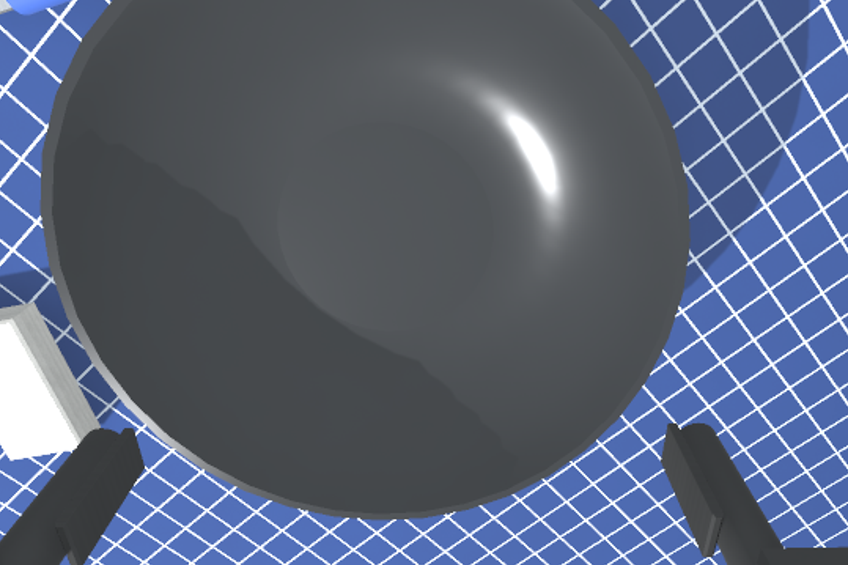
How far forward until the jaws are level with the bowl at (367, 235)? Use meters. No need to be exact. 0.11
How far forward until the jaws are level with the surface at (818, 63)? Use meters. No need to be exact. 0.12
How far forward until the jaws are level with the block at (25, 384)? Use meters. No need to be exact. 0.10
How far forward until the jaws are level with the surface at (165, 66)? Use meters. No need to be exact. 0.09
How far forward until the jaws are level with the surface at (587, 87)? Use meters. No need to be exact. 0.09
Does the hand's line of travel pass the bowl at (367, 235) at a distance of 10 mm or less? no
